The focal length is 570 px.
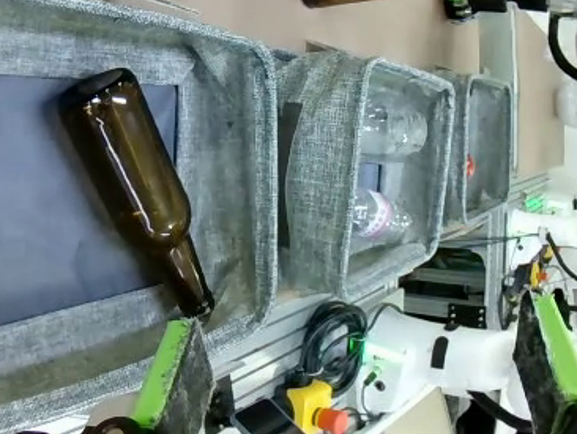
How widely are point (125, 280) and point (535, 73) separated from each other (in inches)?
77.06

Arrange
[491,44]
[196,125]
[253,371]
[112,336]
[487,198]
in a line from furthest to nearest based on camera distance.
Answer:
[491,44] > [487,198] > [253,371] > [196,125] > [112,336]

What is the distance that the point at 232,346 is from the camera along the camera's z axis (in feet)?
2.462

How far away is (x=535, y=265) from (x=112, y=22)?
2223 mm

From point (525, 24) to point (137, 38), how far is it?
1.833m

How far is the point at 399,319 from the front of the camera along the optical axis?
103.7cm

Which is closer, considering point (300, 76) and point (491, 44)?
point (300, 76)

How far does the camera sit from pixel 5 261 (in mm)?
330

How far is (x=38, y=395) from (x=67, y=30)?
22.1 centimetres

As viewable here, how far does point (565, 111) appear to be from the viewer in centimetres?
248.2

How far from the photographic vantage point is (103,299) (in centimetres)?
39.9

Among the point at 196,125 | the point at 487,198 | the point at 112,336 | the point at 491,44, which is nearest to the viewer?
the point at 112,336

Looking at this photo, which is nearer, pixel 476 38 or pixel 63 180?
pixel 63 180

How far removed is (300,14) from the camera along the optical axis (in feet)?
1.874

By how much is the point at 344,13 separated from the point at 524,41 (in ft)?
4.679

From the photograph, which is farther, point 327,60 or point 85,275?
point 327,60

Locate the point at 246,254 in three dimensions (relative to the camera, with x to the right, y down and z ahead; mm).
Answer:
(-34, 31, 462)

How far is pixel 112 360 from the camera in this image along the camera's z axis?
37.7cm

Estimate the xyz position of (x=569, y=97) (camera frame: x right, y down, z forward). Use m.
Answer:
(1.358, -0.549, 2.475)

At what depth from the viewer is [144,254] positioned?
0.407 meters

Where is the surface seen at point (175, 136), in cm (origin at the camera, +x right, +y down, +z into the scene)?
(-8.7, -6.2, 43.5)

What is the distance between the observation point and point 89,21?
314 mm

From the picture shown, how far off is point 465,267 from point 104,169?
7.452 feet
